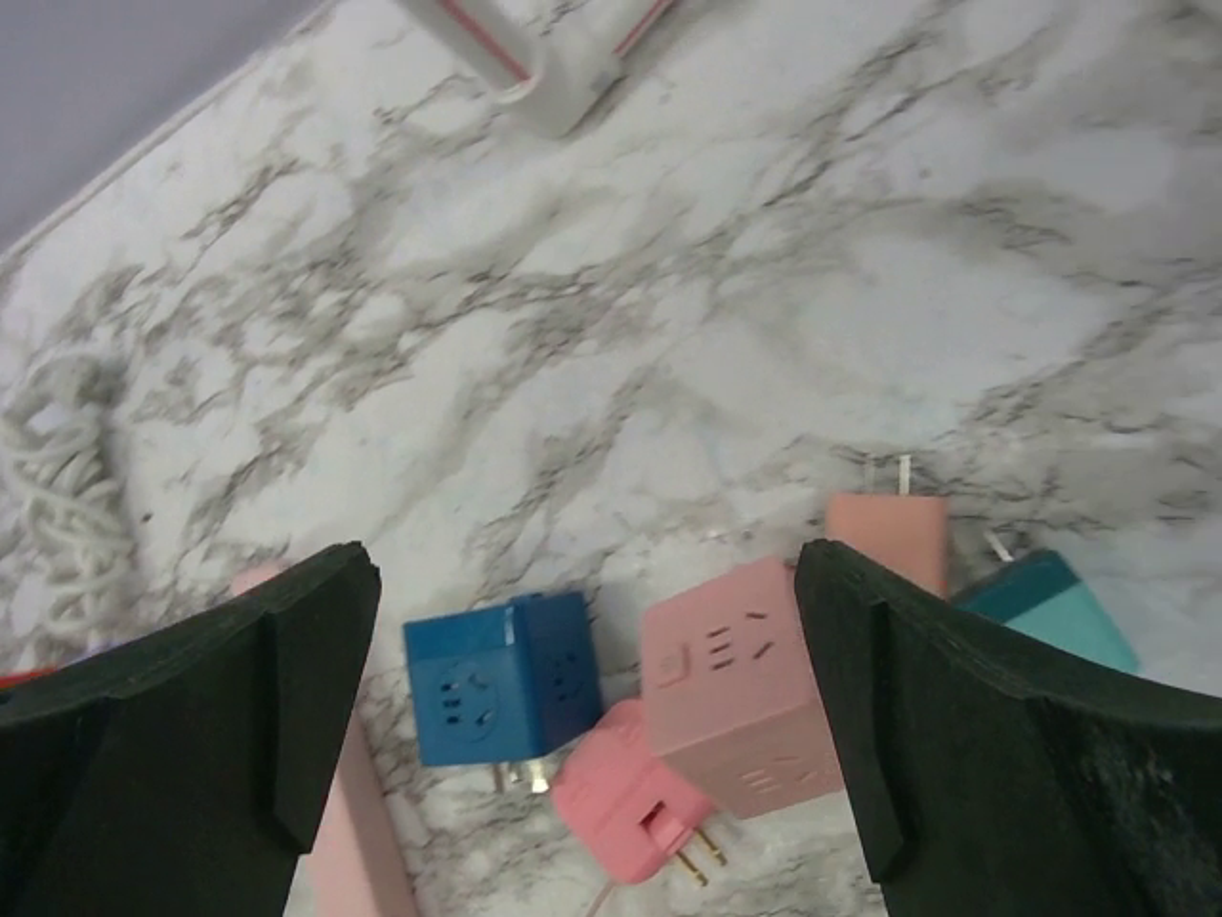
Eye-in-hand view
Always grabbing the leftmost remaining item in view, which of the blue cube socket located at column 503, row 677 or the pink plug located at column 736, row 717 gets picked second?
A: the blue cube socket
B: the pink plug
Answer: B
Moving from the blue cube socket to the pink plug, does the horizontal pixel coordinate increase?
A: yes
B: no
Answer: A
